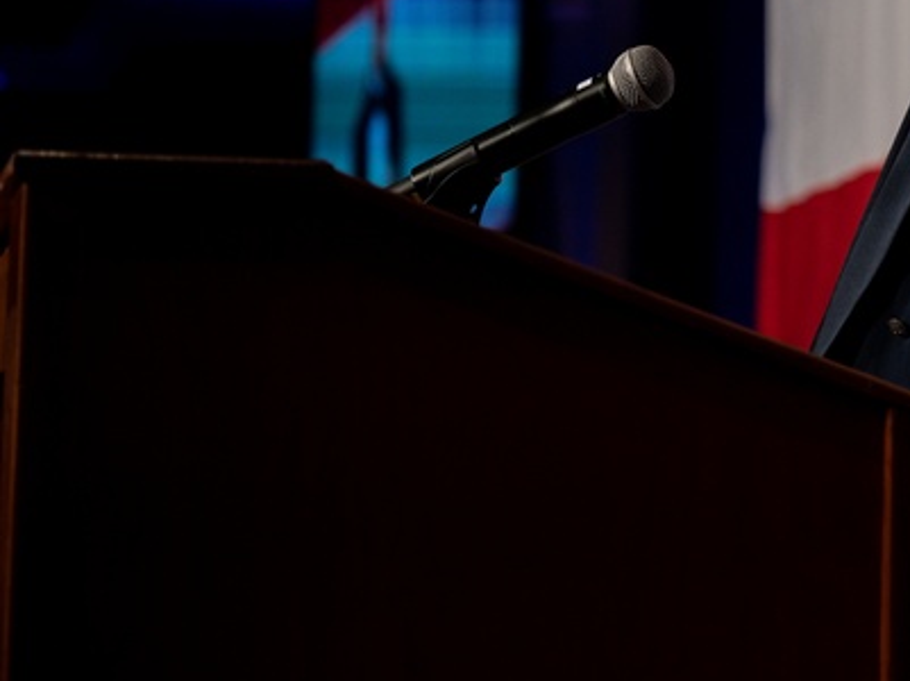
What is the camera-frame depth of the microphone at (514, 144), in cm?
750.5
